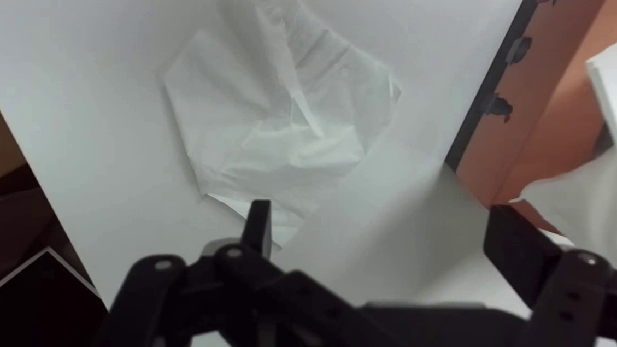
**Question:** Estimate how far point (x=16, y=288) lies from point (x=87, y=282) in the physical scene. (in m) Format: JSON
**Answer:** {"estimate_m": 0.213}

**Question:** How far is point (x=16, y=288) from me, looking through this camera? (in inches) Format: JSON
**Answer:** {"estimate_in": 43.2}

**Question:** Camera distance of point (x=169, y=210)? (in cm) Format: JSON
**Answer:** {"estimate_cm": 44.4}

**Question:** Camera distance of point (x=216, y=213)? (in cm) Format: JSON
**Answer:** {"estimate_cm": 44.1}

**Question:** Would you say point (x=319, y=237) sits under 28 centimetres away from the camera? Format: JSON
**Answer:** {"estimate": false}

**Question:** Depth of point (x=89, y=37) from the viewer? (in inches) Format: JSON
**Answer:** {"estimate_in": 15.1}

